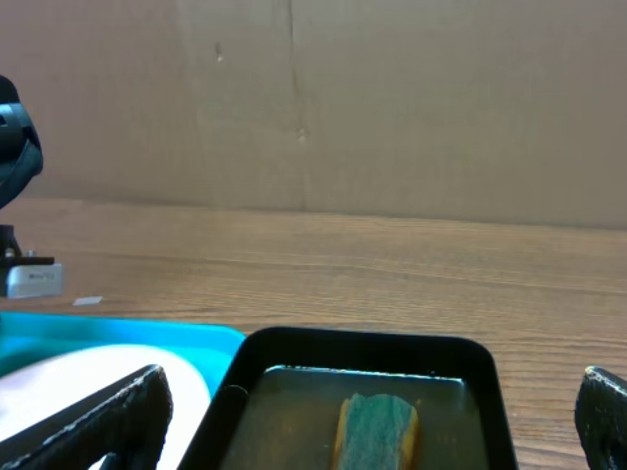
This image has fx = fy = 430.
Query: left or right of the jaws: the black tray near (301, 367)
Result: left
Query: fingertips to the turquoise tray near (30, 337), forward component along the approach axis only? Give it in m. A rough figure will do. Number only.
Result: 0.23
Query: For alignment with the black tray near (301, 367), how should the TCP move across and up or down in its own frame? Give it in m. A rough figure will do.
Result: left: 0.06, then down: 0.17
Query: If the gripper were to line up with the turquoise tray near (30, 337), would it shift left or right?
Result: left
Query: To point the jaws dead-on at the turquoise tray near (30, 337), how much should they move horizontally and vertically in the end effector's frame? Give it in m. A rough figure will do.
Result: left: 0.31, then down: 0.17
